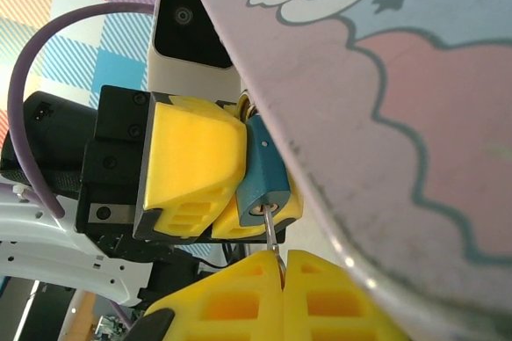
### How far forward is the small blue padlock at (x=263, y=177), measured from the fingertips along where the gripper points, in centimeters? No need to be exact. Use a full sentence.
The approach-axis offset between the TCP and the small blue padlock at (x=263, y=177) is 1cm.

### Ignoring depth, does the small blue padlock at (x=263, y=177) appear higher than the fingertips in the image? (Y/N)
Y.

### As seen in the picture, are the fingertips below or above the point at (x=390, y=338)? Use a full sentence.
The fingertips appear above the point at (x=390, y=338) in the picture.

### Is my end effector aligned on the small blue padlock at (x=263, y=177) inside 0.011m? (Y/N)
N

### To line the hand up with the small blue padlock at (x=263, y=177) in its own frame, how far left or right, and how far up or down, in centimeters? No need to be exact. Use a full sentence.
Aligning the claw with the small blue padlock at (x=263, y=177) in the gripper's frame takes 1cm left and 2cm up.

